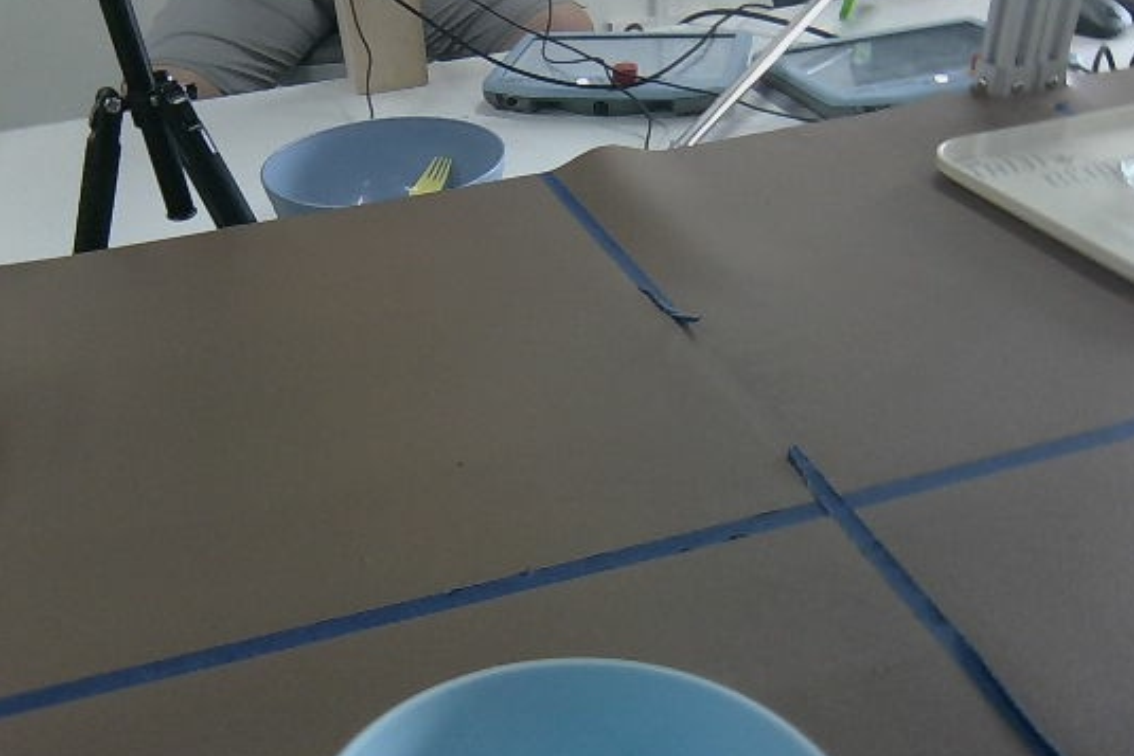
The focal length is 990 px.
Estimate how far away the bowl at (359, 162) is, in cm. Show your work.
Real size: about 19.3 cm
Opposite edges: (264, 180), (499, 138)
Size in the image = sqrt((499 - 264)^2 + (180 - 138)^2) = 239 px
Depth = focal length * real size / size in the image = 990 * 19.3 / 239 = 79.9 cm
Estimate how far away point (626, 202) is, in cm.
67.0
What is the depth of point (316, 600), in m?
0.39
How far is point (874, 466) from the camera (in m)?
0.43
